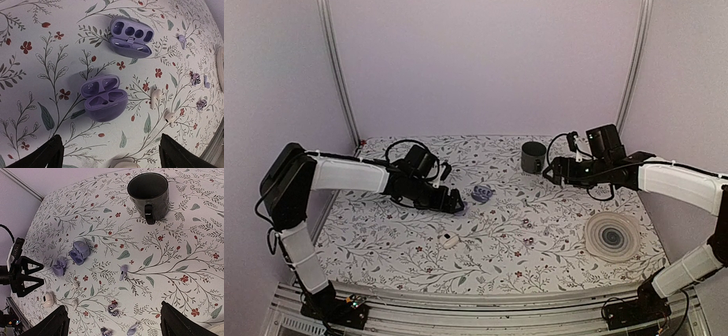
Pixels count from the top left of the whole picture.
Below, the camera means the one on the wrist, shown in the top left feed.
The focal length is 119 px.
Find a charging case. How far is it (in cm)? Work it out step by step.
Position in the image: (104, 98)
Opposite edges: (100, 77), (111, 120)
Span in the image = sqrt((111 - 100)**2 + (120 - 77)**2) = 44 px
Physical span ~ 5.0 cm
Distance from the camera = focal length * physical span / span in the image = 119 * 5.0 / 44 = 13.5 cm
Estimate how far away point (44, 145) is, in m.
0.071
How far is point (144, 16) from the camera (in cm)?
19.0
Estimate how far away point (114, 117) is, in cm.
13.3
